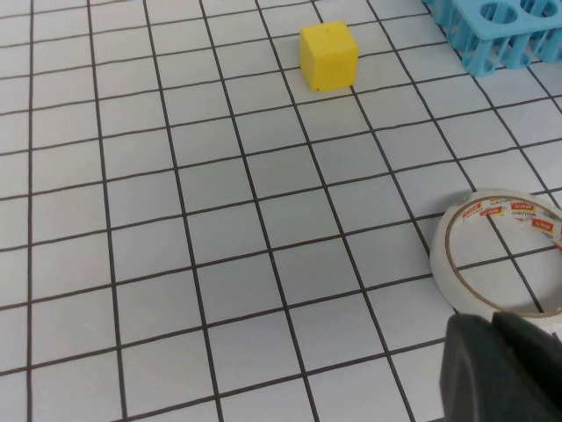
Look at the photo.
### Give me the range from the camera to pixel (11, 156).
Its depth is about 15.7 inches.

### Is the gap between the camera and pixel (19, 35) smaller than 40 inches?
Yes.

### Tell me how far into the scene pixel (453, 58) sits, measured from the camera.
I'd estimate 18.8 inches.

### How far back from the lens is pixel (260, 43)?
I'd estimate 19.0 inches.

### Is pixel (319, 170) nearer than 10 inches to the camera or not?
No.

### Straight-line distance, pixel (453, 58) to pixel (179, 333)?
13.3 inches

